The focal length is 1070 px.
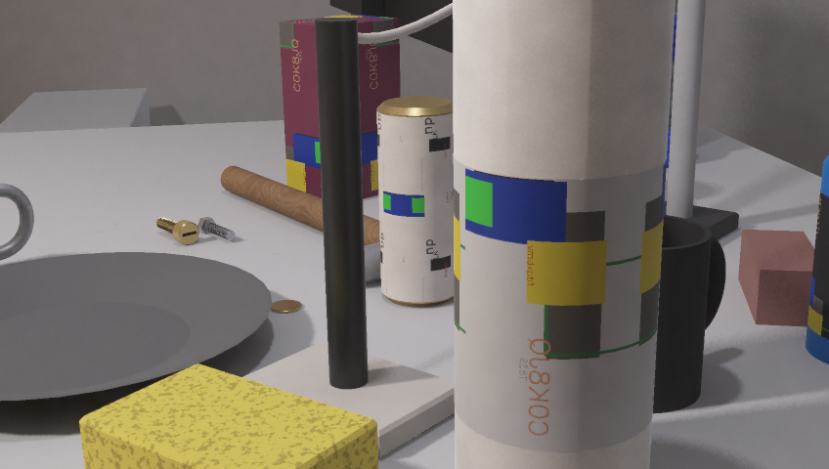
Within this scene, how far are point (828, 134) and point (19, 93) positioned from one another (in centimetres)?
256.3

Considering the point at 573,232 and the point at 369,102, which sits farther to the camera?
the point at 369,102

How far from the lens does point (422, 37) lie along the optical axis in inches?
41.86

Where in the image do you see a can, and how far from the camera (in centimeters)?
[416,199], 68.8 centimeters

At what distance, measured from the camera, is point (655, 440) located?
53.1 cm

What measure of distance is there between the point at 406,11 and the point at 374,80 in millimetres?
177

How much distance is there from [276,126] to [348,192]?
817mm

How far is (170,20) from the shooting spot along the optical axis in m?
3.386

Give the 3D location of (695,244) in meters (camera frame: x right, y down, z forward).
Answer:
(0.142, 0.005, 0.540)

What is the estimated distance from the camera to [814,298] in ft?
2.039

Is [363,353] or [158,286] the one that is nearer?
[363,353]

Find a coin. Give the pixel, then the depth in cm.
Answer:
(285,306), 71.4 cm

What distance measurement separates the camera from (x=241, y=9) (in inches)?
130.73

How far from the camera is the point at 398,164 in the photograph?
68.5cm

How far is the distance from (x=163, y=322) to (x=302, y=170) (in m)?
0.325

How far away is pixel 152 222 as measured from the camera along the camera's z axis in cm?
92.1

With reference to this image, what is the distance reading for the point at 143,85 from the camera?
3.473 meters

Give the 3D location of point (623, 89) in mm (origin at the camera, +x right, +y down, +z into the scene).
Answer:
(78, -54, 400)

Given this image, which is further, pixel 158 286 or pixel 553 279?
pixel 158 286
